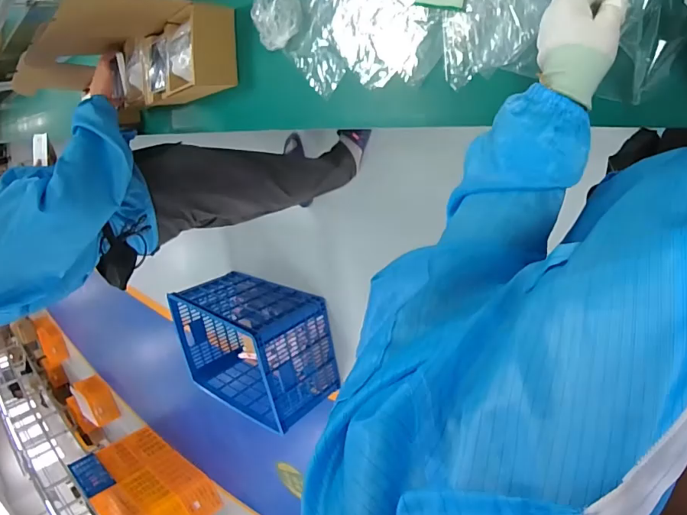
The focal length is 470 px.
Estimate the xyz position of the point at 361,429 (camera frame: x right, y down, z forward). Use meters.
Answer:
(0.004, 0.074, 0.194)

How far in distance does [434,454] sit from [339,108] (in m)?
0.588

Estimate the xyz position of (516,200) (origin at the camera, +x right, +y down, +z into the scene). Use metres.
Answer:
(0.135, -0.043, 0.349)

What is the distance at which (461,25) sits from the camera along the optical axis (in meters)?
0.509

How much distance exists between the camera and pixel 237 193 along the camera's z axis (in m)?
1.340

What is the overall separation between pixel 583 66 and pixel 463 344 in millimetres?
256

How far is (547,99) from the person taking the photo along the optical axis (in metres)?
0.336

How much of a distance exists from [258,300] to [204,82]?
4.953 feet

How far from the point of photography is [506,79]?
0.497 meters

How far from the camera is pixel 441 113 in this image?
578 mm

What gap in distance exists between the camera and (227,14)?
2.566 feet

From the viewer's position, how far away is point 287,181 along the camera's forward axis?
142.4 centimetres

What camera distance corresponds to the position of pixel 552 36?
0.329m

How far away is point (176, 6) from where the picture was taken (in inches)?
30.03

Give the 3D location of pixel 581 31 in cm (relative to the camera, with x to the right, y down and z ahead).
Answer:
(18.8, -18.3, 31.3)
